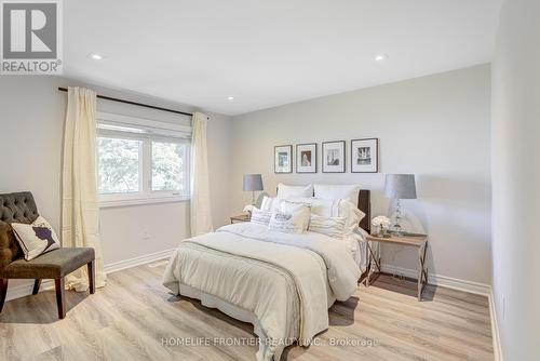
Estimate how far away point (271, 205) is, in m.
3.791
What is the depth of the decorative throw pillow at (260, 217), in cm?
352.1
